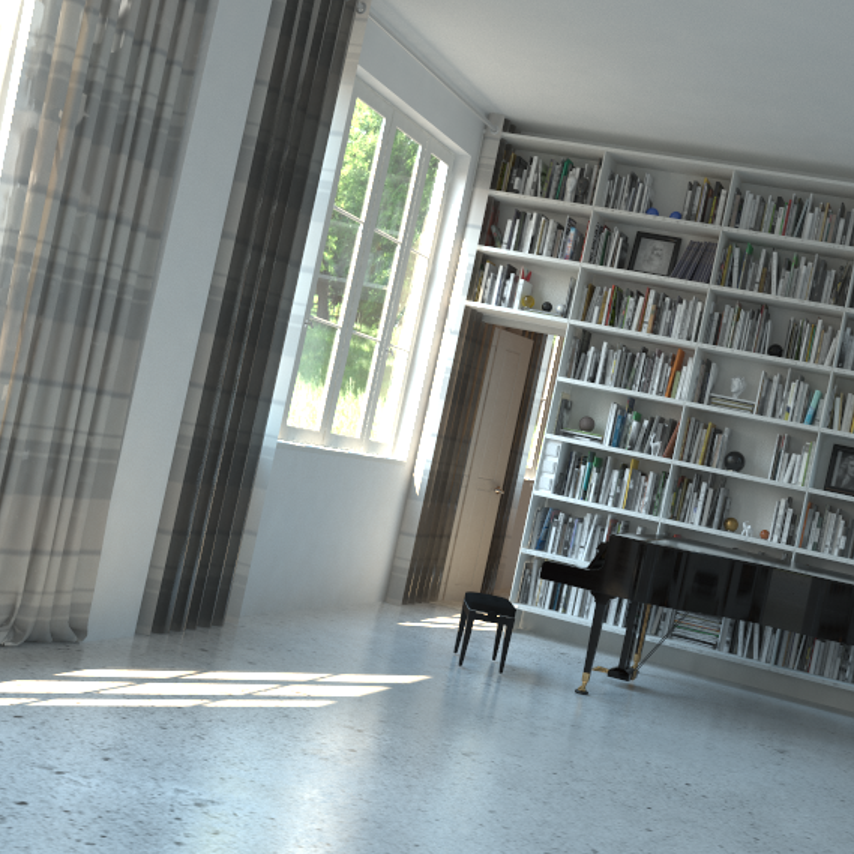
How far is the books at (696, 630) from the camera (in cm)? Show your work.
Endpoints: (674, 628), (719, 634)
Actual span ≈ 28.1 cm
Span in the image = √((719 − 674)² + (634 − 628)²) = 45 px
Focal length ≈ 1330 px
Depth = focal length × actual span ÷ span in the image = 1330 × 28.1 ÷ 45 = 830.5 cm
